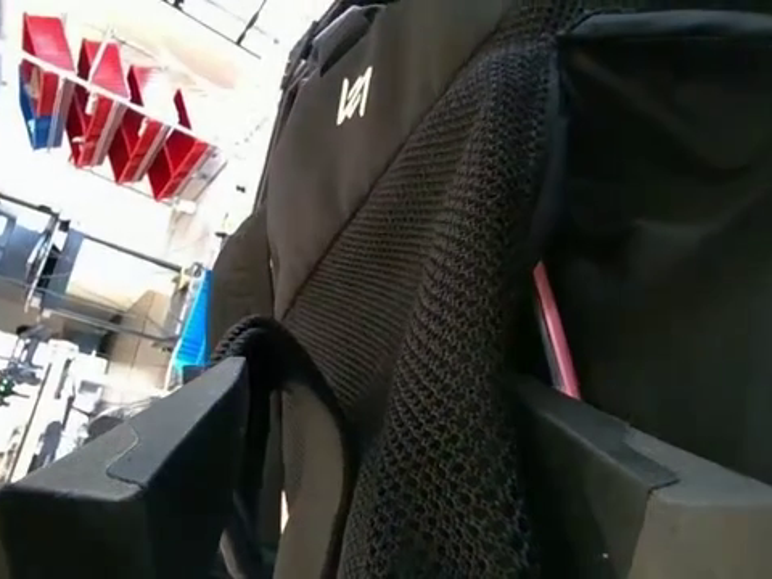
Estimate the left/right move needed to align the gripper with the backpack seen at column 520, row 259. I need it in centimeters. 2.7 to the right
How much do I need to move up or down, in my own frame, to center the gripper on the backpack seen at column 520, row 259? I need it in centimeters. 2.9 up
